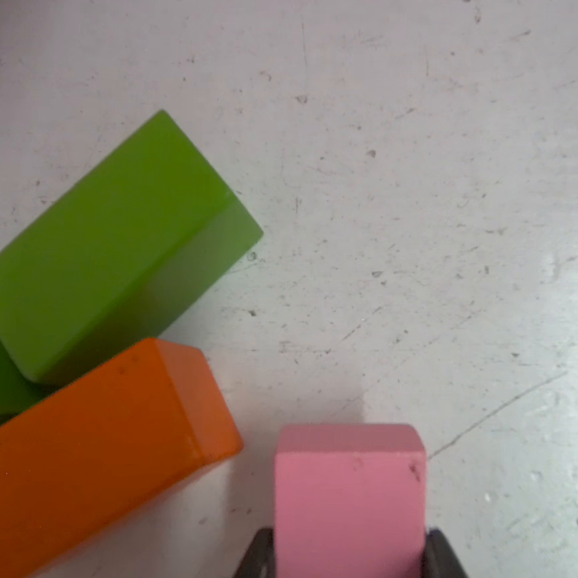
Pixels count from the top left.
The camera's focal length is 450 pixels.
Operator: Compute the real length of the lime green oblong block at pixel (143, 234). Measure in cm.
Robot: 5.9cm
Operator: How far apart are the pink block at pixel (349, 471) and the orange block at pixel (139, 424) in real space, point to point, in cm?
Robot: 4.7cm
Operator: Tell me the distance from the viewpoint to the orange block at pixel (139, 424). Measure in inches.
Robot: 3.8in
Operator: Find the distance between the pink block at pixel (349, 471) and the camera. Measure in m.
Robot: 0.084m
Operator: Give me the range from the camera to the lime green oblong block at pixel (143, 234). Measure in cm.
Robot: 10.2cm
